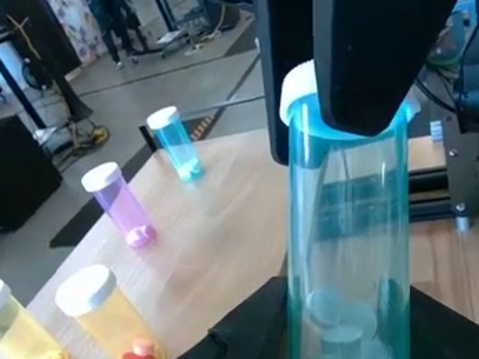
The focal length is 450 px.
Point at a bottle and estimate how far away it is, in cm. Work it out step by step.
Position in the image: (349, 246)
Endpoints: (289, 234), (408, 237)
Size in the image = sqrt((408 - 289)**2 + (237 - 234)**2) = 119 px
Actual size ~ 2.4 cm
Distance = focal length * actual size / size in the image = 450 * 2.4 / 119 = 9.1 cm
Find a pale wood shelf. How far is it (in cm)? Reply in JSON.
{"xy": [216, 232], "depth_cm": 32.1}
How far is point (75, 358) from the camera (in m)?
0.26
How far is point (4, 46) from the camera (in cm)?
375.1
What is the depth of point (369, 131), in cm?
8.9
